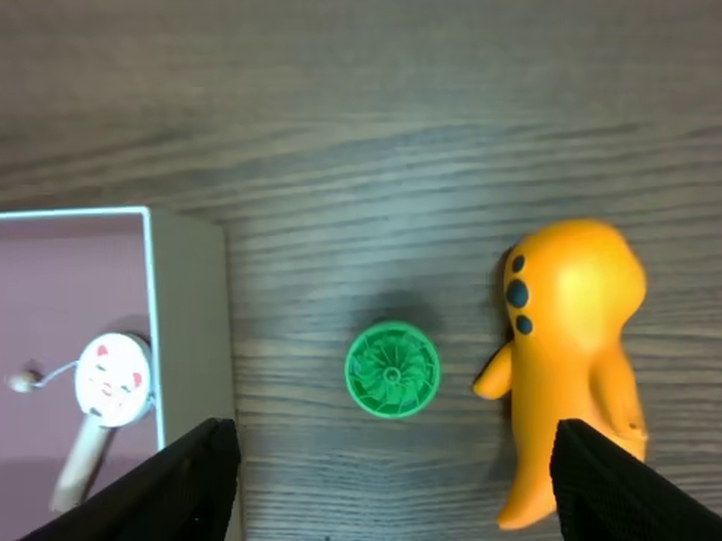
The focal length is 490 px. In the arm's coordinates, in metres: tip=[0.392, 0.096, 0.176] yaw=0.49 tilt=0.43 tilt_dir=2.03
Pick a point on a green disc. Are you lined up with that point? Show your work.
Green disc: at (393, 370)
Spot straight below the gripper: (383, 336)
Offset right in the image ≈ 0.005 m
Offset up in the image ≈ -0.018 m
Image right, in the arm's axes = (cos(yaw), sin(yaw)) = (cos(0.49), sin(0.49)) = (0.882, 0.471)
Image up, in the arm's axes = (-sin(yaw), cos(yaw)) = (-0.471, 0.882)
Move = offset right * image right + offset up * image up = 0.005 * (0.882, 0.471) + (-0.018) * (-0.471, 0.882) = (0.013, -0.014) m
Target = tip + move = (0.392, 0.096) + (0.013, -0.014) = (0.405, 0.082) m
Length of the move = sqrt(0.013^2 + (-0.014)^2) = 0.019 m
Lined up (within 0.02 m)? 0.019 < 0.02, so yes
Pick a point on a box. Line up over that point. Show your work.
Box: at (188, 286)
Spot straight below the gripper: (383, 336)
Offset right in the image ≈ -0.090 m
Offset up in the image ≈ 0.027 m
Image right, in the arm's axes = (cos(yaw), sin(yaw)) = (cos(0.49), sin(0.49)) = (0.882, 0.471)
Image up, in the arm's axes = (-sin(yaw), cos(yaw)) = (-0.471, 0.882)
Move = offset right * image right + offset up * image up = -0.090 * (0.882, 0.471) + 0.027 * (-0.471, 0.882) = (-0.092, -0.019) m
Target = tip + move = (0.392, 0.096) + (-0.092, -0.019) = (0.300, 0.077) m
Length of the move = sqrt((-0.092)^2 + (-0.019)^2) = 0.094 m
Lined up to begin with (within 0.02 m)? 0.094 >= 0.02, so no
